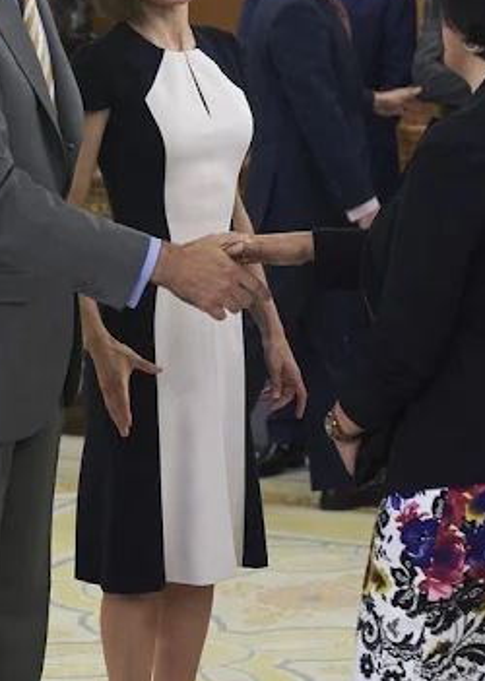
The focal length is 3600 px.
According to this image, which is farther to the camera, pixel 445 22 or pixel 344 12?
pixel 344 12

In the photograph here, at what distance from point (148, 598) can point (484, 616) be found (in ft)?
5.82

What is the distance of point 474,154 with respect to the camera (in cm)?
504

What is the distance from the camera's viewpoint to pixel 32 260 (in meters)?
5.70

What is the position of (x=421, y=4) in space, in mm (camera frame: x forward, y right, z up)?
(15417, 766, 1434)

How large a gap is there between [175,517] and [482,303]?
193 centimetres

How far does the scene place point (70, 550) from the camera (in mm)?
11111

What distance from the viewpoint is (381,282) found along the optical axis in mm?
5317

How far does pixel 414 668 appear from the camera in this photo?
5259 millimetres

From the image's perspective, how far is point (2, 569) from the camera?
20.8 ft

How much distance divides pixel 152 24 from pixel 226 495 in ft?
3.04

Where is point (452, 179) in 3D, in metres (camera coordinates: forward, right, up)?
(5.02, 0.29, 0.22)

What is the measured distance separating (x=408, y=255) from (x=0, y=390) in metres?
1.09

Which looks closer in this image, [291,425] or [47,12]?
[47,12]

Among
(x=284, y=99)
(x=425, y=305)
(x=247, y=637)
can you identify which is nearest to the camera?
(x=425, y=305)

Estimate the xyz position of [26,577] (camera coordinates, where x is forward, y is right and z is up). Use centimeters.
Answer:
(638, -38, -42)

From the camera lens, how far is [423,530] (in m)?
5.19

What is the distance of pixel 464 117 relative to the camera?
512 cm

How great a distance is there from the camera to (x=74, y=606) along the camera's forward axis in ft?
33.1

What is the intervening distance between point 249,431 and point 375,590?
198 centimetres

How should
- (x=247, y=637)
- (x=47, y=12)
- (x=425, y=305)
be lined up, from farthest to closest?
(x=247, y=637) > (x=47, y=12) > (x=425, y=305)

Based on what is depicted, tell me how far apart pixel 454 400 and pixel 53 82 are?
132cm

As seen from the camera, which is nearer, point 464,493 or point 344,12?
point 464,493
